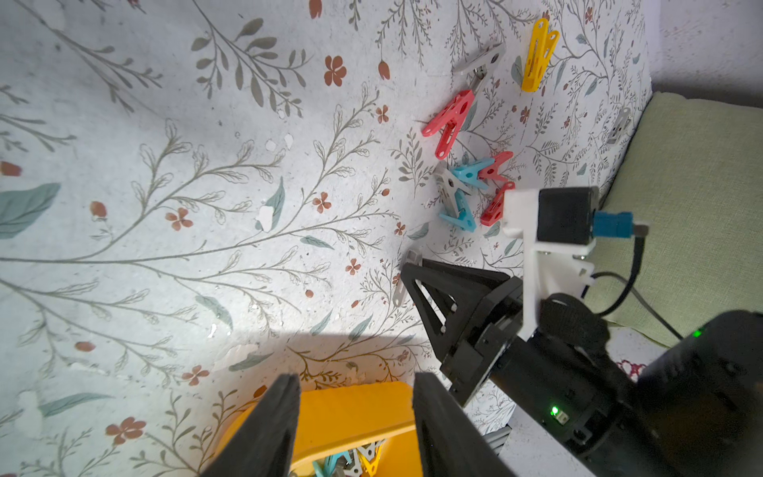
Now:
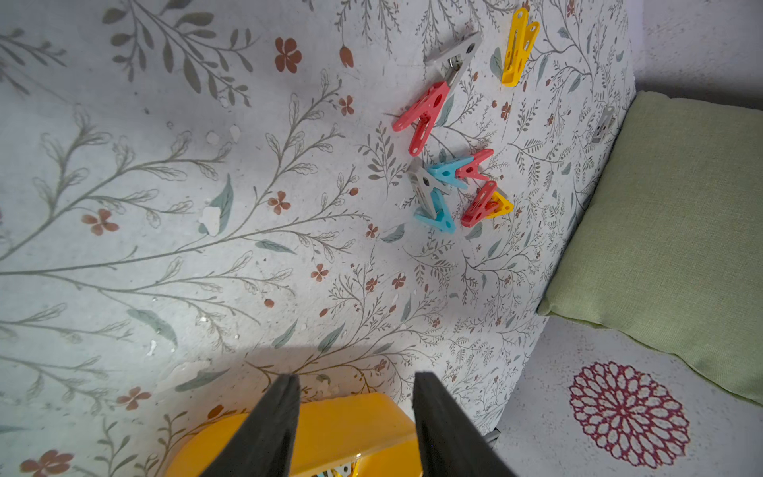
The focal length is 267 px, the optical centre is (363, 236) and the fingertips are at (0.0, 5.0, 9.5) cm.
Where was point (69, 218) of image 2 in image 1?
[156, 215]
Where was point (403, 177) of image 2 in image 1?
[429, 178]
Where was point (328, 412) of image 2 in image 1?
[356, 396]
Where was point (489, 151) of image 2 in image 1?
[509, 153]
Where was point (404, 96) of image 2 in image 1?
[433, 104]
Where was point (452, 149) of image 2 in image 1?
[474, 152]
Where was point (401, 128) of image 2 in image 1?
[430, 134]
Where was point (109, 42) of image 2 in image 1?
[195, 66]
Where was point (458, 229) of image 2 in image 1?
[478, 228]
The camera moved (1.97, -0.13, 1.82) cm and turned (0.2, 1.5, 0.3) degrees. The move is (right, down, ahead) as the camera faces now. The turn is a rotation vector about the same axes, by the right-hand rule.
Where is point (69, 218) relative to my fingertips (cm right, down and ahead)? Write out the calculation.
In image 1: (156, 215)
Lens distortion: small
Corrected for the turn = (156, 215) rotated by (-0.2, -1.5, -0.3) degrees = (145, 217)
Shift in x = 145 - 69 = 76 px
Pixels from centre = 145 - 363 = -218 px
Depth = (focal length × move right - pixels from centre × move ahead) / shift = (267 × 1.97 - (-218) × 1.82) / 76 = (525.99 - (-396.76)) / 76 = 922.75 / 76 = 12.1 cm
Right of the camera = (x - centre x) × depth / focal length = (69 - 363) × 12.1 / 267 = -13.3 cm
Down from the camera = (y - centre y) × depth / focal length = (218 - 236) × 12.1 / 267 = -0.8 cm
Offset = (right, down, depth) - fingertips = (-13.3, -0.8, 12.1) - (0.0, 5.0, 9.5) = (-13.3, -5.8, 2.6) cm
Is that point where the fingertips would close? no
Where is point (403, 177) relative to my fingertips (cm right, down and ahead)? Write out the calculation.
In image 1: (429, 178)
Lens distortion: small
Corrected for the turn = (429, 178) rotated by (-0.2, -1.5, -0.3) degrees = (421, 179)
Shift in x = 421 - 403 = 18 px
Pixels from centre = 421 - 363 = 58 px
Depth = (focal length × move right - pixels from centre × move ahead) / shift = (267 × 1.97 - 58 × 1.82) / 18 = (525.99 - 105.56) / 18 = 420.43 / 18 = 23.4 cm
Right of the camera ≈ 3.5 cm
Down from the camera ≈ -4.9 cm
Offset = (right, down, depth) - fingertips = (3.5, -4.9, 23.4) - (0.0, 5.0, 9.5) = (3.5, -9.9, 13.9) cm
Is that point where the fingertips would close? no
